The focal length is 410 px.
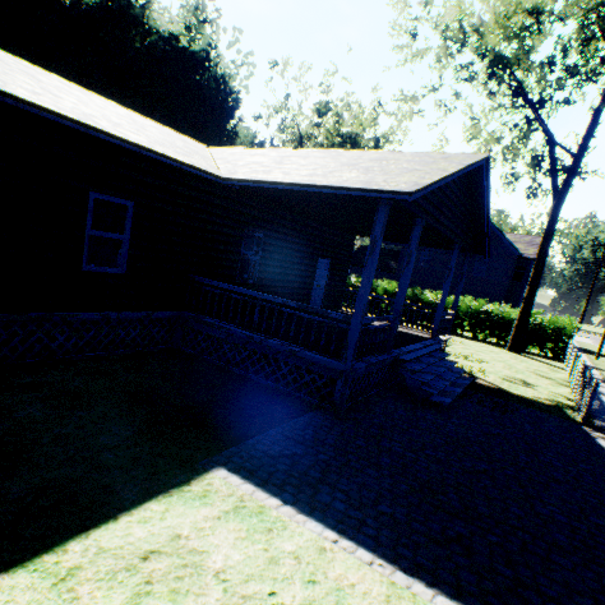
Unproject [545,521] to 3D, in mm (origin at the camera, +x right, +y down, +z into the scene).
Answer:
(3502, 3191, 5972)

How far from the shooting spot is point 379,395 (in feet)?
34.6

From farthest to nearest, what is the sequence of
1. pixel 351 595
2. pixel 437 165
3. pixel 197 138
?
pixel 197 138, pixel 437 165, pixel 351 595

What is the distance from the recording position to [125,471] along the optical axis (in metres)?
4.91

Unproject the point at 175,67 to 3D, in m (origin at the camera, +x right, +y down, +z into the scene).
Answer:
(-11.86, -21.57, 38.54)

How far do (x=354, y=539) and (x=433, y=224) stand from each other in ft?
28.0

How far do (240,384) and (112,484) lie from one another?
459 cm

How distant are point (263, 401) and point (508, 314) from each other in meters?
23.0

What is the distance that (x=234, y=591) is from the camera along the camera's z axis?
3.49m

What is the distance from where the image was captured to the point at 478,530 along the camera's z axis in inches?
211

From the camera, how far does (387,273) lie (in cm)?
4335

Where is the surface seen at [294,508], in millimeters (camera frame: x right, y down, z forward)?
(-114, 2577, 4923)

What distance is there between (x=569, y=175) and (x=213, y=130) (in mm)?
31830

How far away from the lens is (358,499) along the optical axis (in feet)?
17.9

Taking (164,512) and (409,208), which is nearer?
(164,512)

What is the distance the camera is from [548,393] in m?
15.0

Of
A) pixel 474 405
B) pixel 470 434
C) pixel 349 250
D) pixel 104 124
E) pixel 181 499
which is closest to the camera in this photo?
pixel 181 499

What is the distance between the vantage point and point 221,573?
12.0 ft

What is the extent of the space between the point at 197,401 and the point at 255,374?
2.62 metres

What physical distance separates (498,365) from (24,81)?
63.2 ft

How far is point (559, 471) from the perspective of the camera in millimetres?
7967

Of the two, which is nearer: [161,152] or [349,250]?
[161,152]

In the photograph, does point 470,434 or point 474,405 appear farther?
point 474,405
